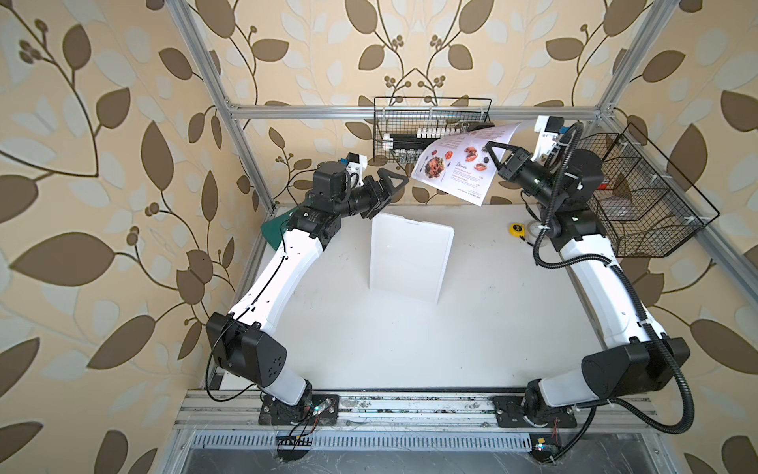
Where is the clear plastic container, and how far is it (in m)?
(614, 209), 0.739 m
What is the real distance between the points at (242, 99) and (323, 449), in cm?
102.7
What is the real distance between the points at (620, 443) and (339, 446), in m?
0.688
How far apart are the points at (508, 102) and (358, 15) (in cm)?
51.1
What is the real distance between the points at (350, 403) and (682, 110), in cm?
109.3
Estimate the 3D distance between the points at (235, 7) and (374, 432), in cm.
113.3
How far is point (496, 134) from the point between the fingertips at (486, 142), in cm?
2.7
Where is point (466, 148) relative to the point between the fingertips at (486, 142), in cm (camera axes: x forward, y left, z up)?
3.5, 3.6, -0.4
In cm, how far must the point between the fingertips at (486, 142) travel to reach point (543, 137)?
11.3
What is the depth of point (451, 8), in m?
0.743
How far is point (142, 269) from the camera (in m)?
0.644
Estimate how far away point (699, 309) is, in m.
0.652
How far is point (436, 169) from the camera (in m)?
0.721
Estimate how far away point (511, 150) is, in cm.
60.3
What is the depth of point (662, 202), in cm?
69.8
